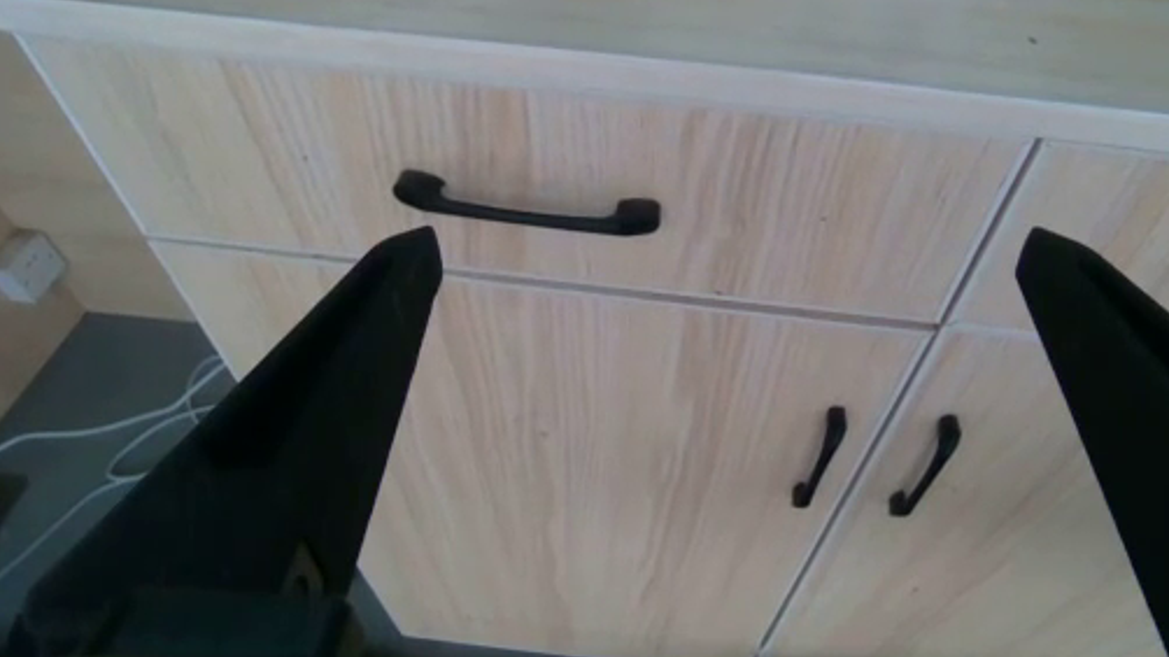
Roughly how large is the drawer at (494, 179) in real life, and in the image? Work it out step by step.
Physical size ≈ 42.7 cm
Edges: (86, 135), (978, 232)
Apparent size = √((978 − 86)² + (232 − 135)²) = 897 px
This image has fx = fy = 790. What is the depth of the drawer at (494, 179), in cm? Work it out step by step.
Distance from the camera = focal length × physical size / apparent size = 790 × 42.7 / 897 = 37.6 cm
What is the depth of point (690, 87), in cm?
32.1
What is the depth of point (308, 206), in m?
0.398
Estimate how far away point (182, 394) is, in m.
1.276
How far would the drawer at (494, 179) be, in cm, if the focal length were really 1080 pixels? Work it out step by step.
Distance from the camera = focal length × physical size / apparent size = 1080 × 42.7 / 897 = 51.4 cm
